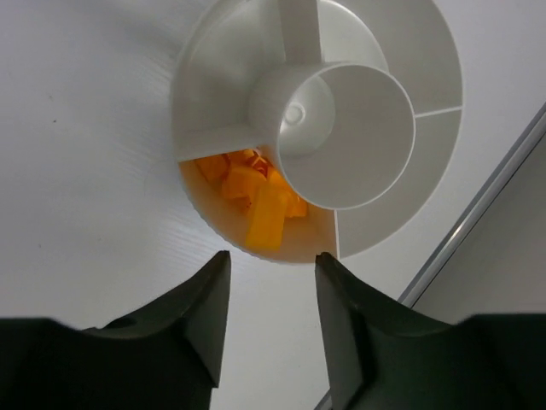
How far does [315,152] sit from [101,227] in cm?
16.7

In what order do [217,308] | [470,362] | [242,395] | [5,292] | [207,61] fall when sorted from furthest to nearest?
1. [242,395]
2. [5,292]
3. [207,61]
4. [217,308]
5. [470,362]

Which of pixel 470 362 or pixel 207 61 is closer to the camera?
pixel 470 362

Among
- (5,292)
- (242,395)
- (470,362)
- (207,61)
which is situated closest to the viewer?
(470,362)

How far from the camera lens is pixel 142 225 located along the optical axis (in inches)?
10.10

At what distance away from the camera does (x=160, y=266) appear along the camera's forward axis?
27.3cm

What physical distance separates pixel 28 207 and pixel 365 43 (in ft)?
0.844

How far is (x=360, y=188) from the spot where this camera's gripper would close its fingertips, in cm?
5.4

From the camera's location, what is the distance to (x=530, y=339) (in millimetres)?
33

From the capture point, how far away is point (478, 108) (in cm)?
28.1

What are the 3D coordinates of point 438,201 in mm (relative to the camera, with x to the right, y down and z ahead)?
(147, -7, 309)

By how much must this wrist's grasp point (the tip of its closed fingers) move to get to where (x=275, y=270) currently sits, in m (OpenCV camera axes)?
(-0.001, 0.033, 0.149)

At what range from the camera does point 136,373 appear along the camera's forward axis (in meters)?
0.053

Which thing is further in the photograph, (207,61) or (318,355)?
(318,355)

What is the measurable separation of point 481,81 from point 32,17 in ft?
1.048

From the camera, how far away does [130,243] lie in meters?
0.260

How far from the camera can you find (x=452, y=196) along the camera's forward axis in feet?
1.018

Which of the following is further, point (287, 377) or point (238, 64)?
point (287, 377)

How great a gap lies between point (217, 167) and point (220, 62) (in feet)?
0.210

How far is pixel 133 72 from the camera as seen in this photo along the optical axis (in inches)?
8.51

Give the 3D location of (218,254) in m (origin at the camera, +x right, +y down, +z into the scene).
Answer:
(-0.025, 0.018, 0.138)

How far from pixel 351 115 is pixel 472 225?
230 millimetres

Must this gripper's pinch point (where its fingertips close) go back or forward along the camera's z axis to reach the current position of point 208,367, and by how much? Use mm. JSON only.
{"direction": "back", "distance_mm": 48}

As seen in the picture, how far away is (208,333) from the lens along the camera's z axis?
100 millimetres

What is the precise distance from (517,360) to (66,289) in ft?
0.996

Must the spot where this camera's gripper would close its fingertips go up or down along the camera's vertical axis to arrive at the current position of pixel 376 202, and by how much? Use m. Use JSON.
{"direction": "up", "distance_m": 0.026}

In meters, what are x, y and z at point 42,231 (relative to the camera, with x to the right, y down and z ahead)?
(-0.173, 0.016, 0.242)
